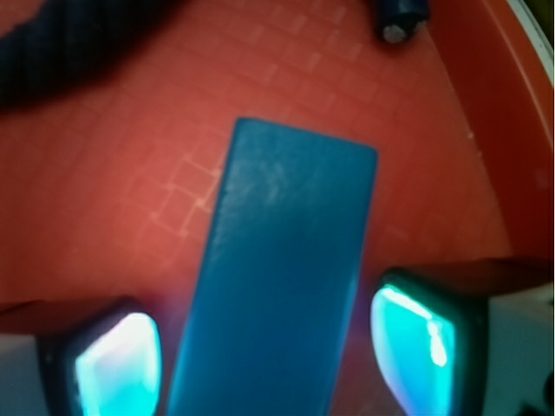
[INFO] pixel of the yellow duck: No yellow duck in view.
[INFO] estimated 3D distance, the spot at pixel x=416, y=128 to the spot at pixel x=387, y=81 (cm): 1.5
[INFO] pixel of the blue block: x=286, y=277
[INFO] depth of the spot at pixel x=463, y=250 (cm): 7.3
